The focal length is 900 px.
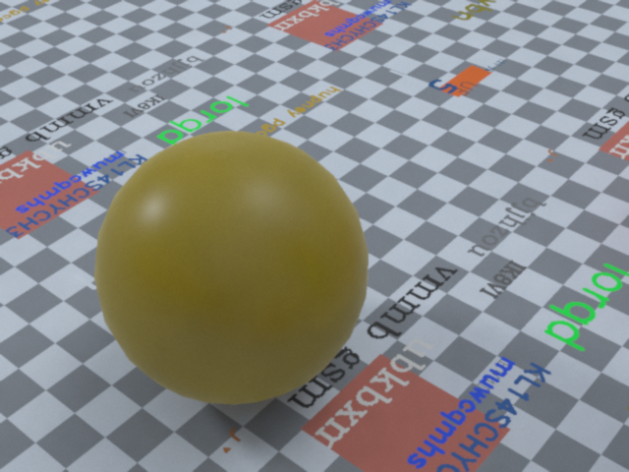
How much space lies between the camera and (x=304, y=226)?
21.3 cm

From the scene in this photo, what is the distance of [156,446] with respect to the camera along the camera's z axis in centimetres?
24.2

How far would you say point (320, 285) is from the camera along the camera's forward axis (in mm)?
215

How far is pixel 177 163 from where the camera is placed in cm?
22.0

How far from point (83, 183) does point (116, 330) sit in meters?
0.126

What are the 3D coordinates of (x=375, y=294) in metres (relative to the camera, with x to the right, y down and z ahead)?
(0.019, 0.019, 0.286)

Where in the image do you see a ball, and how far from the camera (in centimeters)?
(231, 267), 20.6 centimeters

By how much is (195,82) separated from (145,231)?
0.194 meters

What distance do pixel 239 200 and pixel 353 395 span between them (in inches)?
2.93

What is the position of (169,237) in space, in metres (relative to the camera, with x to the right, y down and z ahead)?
(-0.034, 0.000, 0.209)

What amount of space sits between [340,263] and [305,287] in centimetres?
1.3

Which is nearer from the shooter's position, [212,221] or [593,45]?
[212,221]

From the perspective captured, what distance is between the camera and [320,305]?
0.216m

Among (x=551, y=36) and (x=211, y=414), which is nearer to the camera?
(x=211, y=414)

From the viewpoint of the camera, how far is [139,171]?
0.229 metres

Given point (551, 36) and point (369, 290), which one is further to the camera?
point (551, 36)

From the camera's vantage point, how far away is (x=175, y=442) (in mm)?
243

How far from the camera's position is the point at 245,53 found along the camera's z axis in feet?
1.355
